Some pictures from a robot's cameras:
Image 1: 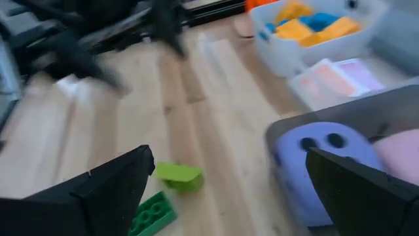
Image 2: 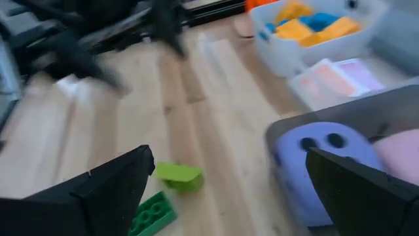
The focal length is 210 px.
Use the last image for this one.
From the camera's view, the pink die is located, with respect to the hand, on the right.
